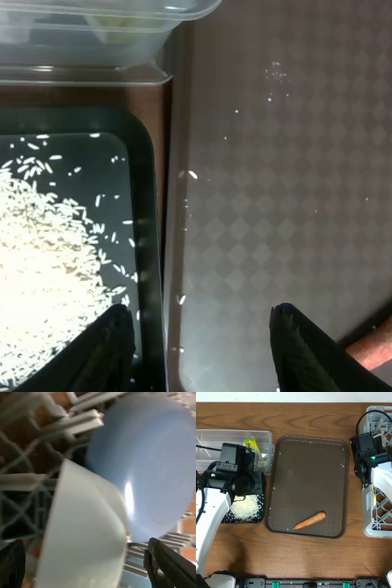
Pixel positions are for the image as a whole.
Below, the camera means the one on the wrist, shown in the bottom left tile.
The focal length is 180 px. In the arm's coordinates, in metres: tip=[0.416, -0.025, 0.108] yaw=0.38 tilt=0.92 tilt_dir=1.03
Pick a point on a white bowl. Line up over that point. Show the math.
White bowl: pixel (84, 527)
Going straight down, the gripper lands at: (82, 554)
Offset right in the picture ≈ -0.002 m
Offset up in the picture ≈ 0.014 m
Picture right, in the arm's axes = (cos(yaw), sin(yaw)) = (cos(0.38), sin(0.38)) = (0.929, 0.371)
Picture up, in the arm's axes = (-sin(yaw), cos(yaw)) = (-0.371, 0.929)
Move = offset right × picture right + offset up × picture up = -0.002 × (0.929, 0.371) + 0.014 × (-0.371, 0.929) = (-0.007, 0.012) m
Target = tip + move = (0.416, -0.025) + (-0.007, 0.012) = (0.409, -0.013) m
Length of the move = √((-0.007)² + 0.012²) = 0.014 m
Lined up before the move (within 0.02 m)? 0.014 < 0.02, so yes
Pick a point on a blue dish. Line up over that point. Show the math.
Blue dish: pixel (144, 463)
Going straight down, the gripper lands at: (82, 554)
Offset right in the picture ≈ 0.101 m
Offset up in the picture ≈ 0.067 m
Picture right, in the arm's axes = (cos(yaw), sin(yaw)) = (cos(0.38), sin(0.38)) = (0.929, 0.371)
Picture up, in the arm's axes = (-sin(yaw), cos(yaw)) = (-0.371, 0.929)
Move = offset right × picture right + offset up × picture up = 0.101 × (0.929, 0.371) + 0.067 × (-0.371, 0.929) = (0.069, 0.100) m
Target = tip + move = (0.416, -0.025) + (0.069, 0.100) = (0.485, 0.075) m
Length of the move = √(0.069² + 0.100²) = 0.121 m
Lined up before the move (within 0.02 m)? 0.121 ≥ 0.02, so no
